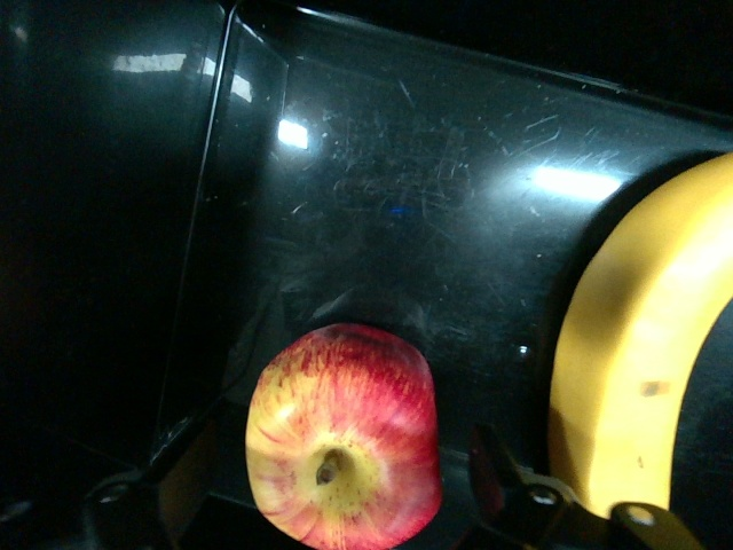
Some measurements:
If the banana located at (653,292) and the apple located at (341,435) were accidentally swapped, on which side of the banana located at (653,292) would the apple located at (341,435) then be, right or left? right
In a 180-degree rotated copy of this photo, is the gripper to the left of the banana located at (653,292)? no
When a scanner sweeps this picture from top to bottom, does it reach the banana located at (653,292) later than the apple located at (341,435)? no
